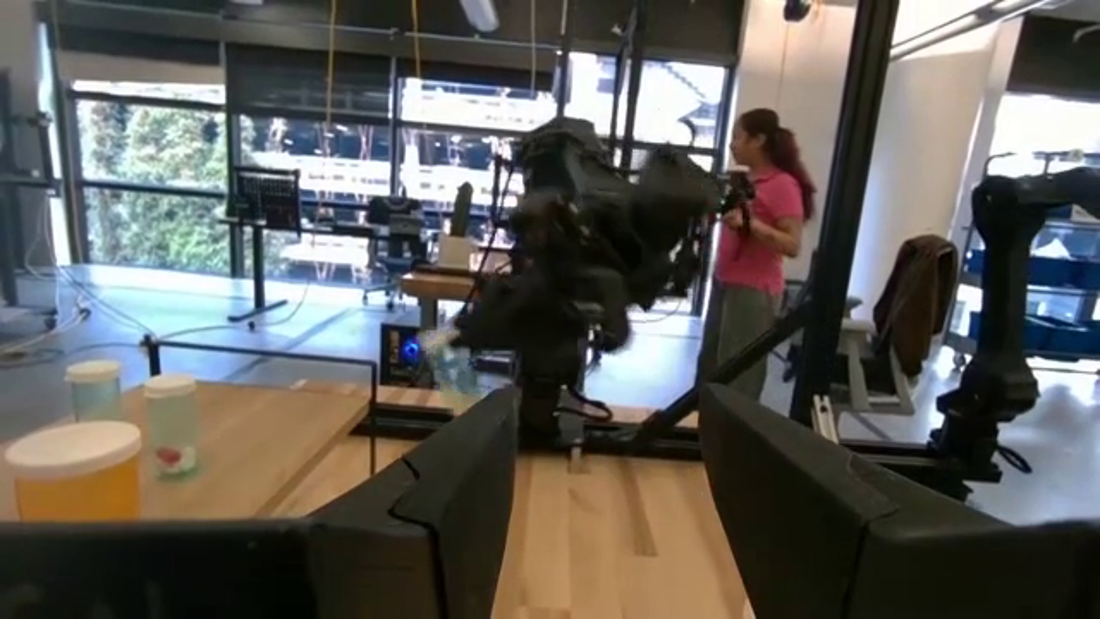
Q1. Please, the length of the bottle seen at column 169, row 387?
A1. Approx. 6.2 centimetres

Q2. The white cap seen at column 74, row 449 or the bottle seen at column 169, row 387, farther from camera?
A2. The bottle

